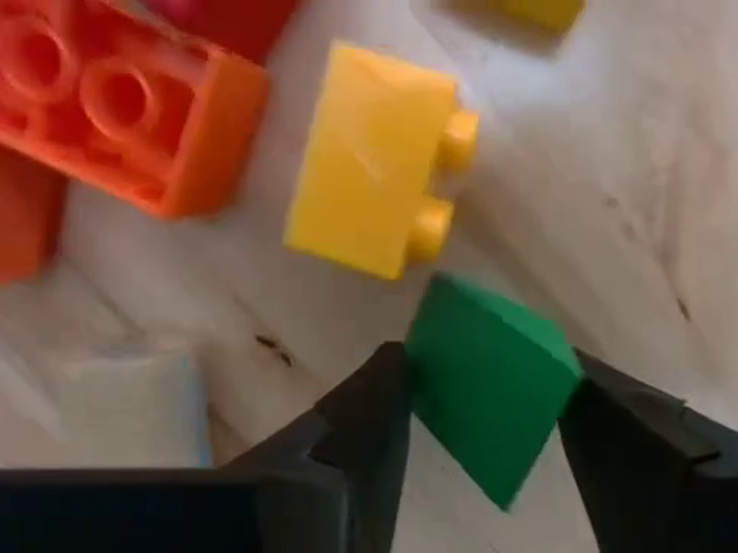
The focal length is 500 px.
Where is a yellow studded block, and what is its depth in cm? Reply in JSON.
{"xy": [375, 162], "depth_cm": 7.9}
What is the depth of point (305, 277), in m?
0.120
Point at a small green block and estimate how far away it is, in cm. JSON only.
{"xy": [486, 381], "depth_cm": 9.3}
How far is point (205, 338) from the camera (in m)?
0.126
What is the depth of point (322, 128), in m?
0.077
